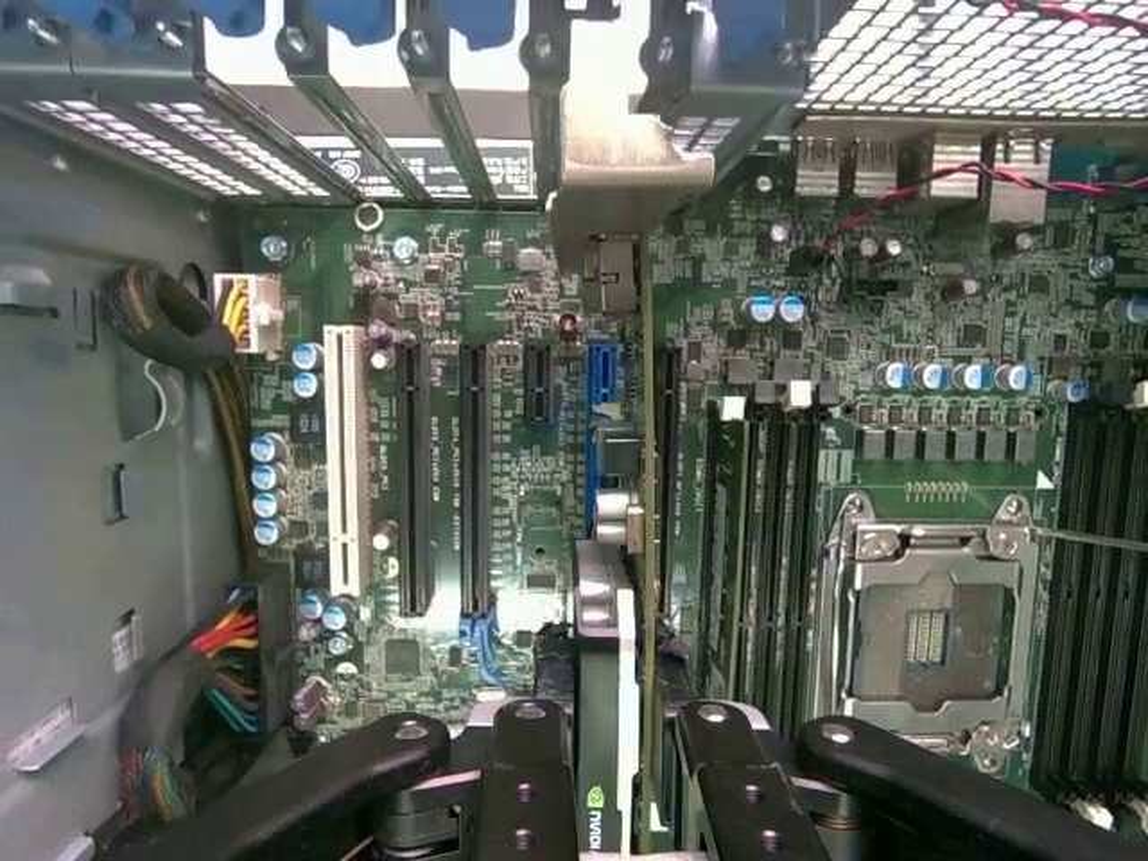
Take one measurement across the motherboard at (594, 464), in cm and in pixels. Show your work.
True size ~ 26.9 cm
Edge pixels: (260, 445), (1063, 491)
Apparent size = sqrt((1063 - 260)**2 + (491 - 445)**2) = 804 px
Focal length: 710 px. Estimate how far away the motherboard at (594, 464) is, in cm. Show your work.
Distance from the camera = focal length * true size / apparent size = 710 * 26.9 / 804 = 23.8 cm
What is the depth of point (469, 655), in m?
0.24
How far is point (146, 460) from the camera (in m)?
0.19
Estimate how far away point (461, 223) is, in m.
0.23
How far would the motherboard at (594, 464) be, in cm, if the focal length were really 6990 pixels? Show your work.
Distance from the camera = focal length * true size / apparent size = 6990 * 26.9 / 804 = 233.9 cm
